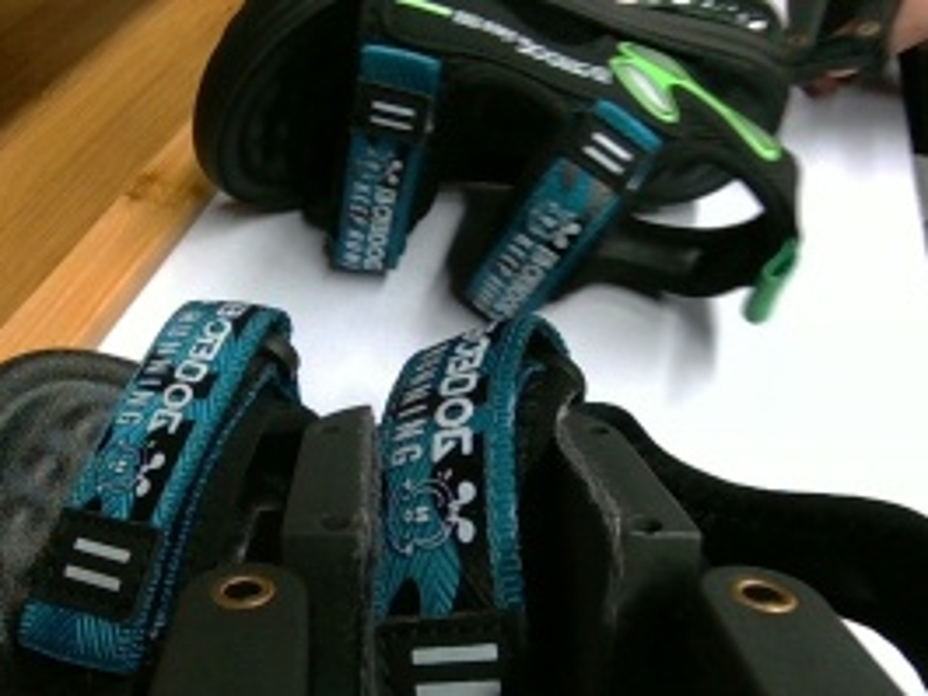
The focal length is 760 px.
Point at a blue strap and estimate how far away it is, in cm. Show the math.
Pixel: (222, 358)
Endpoints: (60, 654), (259, 309)
Span in pixels = √((259 − 60)² + (654 − 309)²) = 398 px
Actual span ≈ 5.8 cm
Distance from the camera = focal length × actual span ÷ span in pixels = 760 × 5.8 ÷ 398 = 11.1 cm
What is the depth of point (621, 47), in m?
0.21
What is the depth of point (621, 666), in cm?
7.6
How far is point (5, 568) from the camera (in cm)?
13.4
